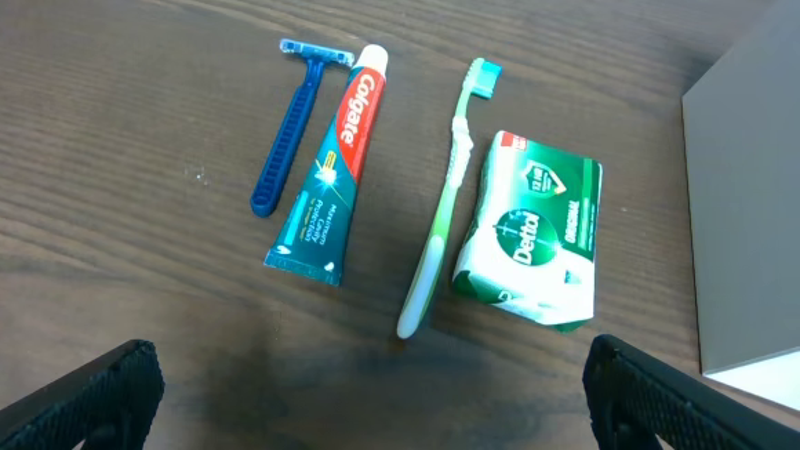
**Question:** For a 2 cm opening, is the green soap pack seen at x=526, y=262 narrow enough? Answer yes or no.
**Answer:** No

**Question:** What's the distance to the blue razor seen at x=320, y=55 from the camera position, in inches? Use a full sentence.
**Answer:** The depth of the blue razor seen at x=320, y=55 is 10.7 in.

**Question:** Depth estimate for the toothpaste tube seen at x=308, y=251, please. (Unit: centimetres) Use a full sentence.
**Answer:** The toothpaste tube seen at x=308, y=251 appears at a camera distance of 20.3 cm.

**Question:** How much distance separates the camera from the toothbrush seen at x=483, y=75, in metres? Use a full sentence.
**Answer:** In this image, the depth of the toothbrush seen at x=483, y=75 is roughly 0.277 m.

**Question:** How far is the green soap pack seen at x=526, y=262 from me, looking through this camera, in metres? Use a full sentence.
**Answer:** The green soap pack seen at x=526, y=262 has a depth from the camera of 0.187 m.

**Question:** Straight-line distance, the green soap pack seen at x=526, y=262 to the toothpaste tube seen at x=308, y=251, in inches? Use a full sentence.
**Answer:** In the real scene, the green soap pack seen at x=526, y=262 and the toothpaste tube seen at x=308, y=251 are separated by 3.7 in, point to point.

